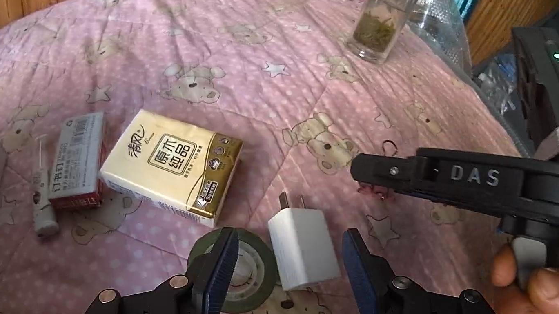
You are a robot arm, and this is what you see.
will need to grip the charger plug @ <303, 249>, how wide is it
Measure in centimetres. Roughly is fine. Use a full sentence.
The charger plug @ <303, 249> is roughly 3 centimetres across.
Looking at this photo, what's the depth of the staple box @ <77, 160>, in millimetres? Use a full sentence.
Along the camera's viewing axis, the staple box @ <77, 160> is 116 millimetres out.
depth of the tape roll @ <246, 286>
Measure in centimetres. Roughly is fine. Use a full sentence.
Seen from the camera, the tape roll @ <246, 286> lies at a depth of 12 centimetres.
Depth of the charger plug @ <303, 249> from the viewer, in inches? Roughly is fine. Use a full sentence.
From the lens, the charger plug @ <303, 249> is about 5 inches away.
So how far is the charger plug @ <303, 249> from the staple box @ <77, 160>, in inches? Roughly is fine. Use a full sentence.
The straight-line distance between the charger plug @ <303, 249> and the staple box @ <77, 160> is 6 inches.
